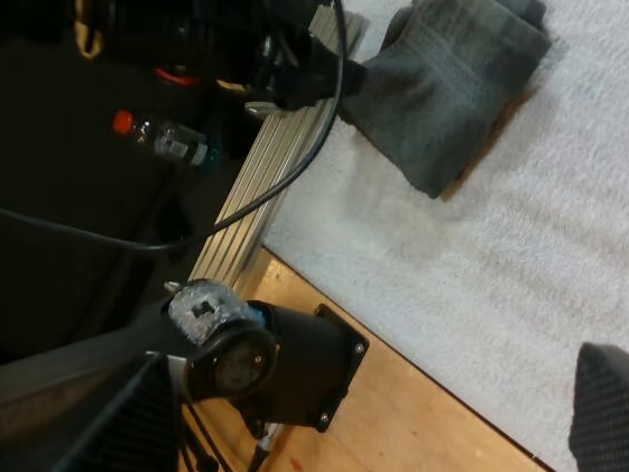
* **depth reading for the point at 114,39:** 41.1 centimetres.
* **the point at 376,363 vs the point at 626,26 nearer:** The point at 626,26.
* **the point at 503,357 depth:** 48.2 centimetres.
* **the point at 555,452 distance from viewpoint:** 43.7 centimetres.
